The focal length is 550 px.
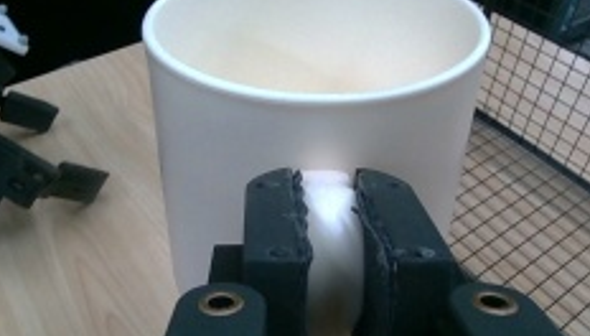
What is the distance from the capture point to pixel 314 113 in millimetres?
87

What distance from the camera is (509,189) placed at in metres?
0.39

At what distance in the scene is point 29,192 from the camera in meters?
0.32

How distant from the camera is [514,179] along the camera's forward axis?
400mm

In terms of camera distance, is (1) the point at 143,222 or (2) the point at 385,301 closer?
(2) the point at 385,301

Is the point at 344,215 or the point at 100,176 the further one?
the point at 100,176

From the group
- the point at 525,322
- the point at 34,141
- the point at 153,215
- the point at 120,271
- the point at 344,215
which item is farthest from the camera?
the point at 34,141

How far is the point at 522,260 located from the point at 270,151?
299 millimetres

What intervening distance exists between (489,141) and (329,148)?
369mm

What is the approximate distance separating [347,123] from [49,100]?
1.421 feet

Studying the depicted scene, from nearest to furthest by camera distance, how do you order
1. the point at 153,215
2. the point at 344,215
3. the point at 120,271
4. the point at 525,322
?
the point at 525,322 → the point at 344,215 → the point at 120,271 → the point at 153,215

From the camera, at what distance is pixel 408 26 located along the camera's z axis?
0.523 ft

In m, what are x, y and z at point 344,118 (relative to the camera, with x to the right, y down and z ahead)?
(0.008, -0.008, 0.087)

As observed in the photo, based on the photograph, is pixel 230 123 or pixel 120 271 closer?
pixel 230 123

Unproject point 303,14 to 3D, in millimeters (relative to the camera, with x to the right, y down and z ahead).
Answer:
(3, -47, 170)

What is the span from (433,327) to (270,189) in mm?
32

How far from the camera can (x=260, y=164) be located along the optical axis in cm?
9.5

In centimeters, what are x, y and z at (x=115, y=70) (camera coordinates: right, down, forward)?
(-16.2, -8.8, 49.4)

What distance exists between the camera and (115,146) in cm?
42.0

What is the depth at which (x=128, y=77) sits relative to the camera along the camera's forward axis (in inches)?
19.12

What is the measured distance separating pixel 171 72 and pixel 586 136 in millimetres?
418

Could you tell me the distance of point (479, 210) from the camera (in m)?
0.38

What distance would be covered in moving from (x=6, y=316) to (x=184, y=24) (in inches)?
9.98
